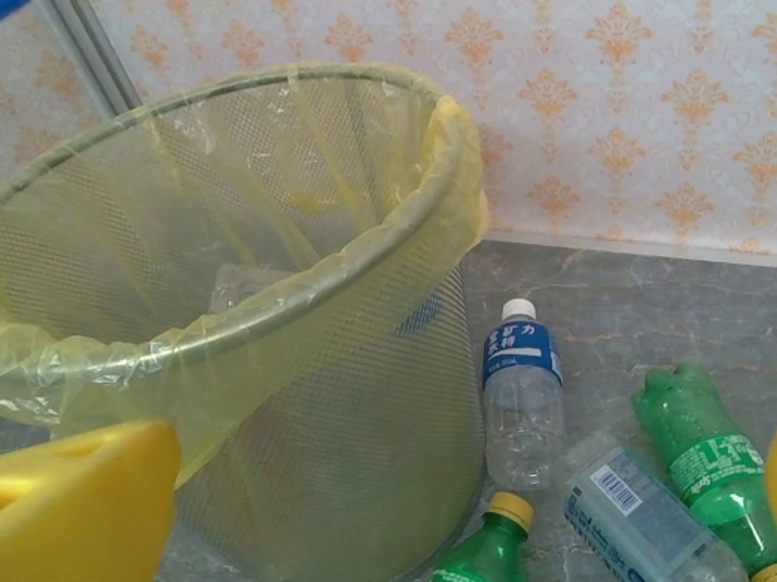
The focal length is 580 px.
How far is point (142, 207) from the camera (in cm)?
38.3
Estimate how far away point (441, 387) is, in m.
0.32
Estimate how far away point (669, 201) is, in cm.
62.3
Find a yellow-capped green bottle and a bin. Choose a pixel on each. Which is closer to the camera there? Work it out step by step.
Yellow-capped green bottle: at (491, 557), depth ≈ 35.0 cm
Bin: at (244, 326), depth ≈ 20.1 cm
Comparison: 20.1 < 35.0
Closer: bin
